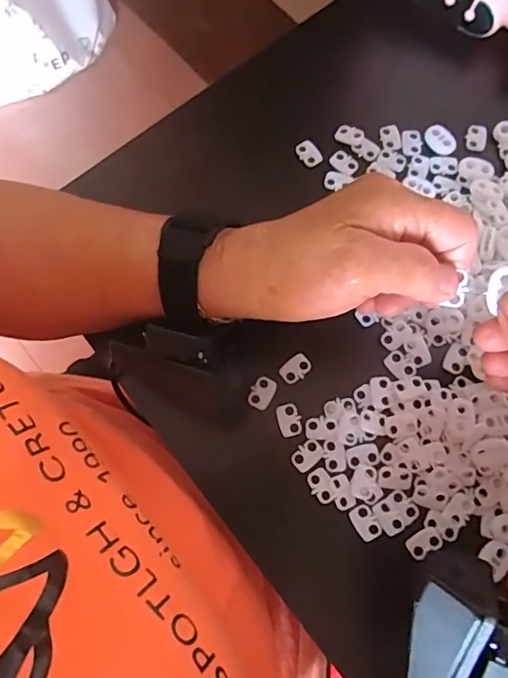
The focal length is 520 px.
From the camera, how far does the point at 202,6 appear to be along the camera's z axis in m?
1.463

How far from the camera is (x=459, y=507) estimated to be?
288 mm

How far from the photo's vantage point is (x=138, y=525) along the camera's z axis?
0.230m

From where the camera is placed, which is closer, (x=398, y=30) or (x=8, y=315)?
(x=8, y=315)

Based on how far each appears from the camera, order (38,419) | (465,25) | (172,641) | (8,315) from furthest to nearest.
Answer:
(465,25)
(8,315)
(38,419)
(172,641)

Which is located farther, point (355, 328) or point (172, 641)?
point (355, 328)

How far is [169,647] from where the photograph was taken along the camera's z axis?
7.74 inches

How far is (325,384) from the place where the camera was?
1.021 feet

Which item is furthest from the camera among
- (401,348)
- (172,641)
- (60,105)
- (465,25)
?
(60,105)

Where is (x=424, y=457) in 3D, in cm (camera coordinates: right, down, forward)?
(9.6, 6.7, 29.4)

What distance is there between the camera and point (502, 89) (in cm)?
37.9

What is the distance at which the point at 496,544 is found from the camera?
0.283 m

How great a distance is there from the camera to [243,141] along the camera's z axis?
1.314 feet

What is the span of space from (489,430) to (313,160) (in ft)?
0.666

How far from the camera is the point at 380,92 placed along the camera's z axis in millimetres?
402

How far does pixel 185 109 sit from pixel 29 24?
38.78 inches

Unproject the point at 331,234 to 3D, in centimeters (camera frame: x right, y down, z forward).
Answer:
(3.3, -4.4, 21.8)

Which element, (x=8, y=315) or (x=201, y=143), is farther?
(x=201, y=143)

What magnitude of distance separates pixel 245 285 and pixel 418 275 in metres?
0.077

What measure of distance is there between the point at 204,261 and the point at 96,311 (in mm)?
70

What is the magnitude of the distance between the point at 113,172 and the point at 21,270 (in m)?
0.129

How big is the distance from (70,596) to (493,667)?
0.159 metres

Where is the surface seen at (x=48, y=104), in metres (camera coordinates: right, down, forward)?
(-0.518, -0.593, 1.315)
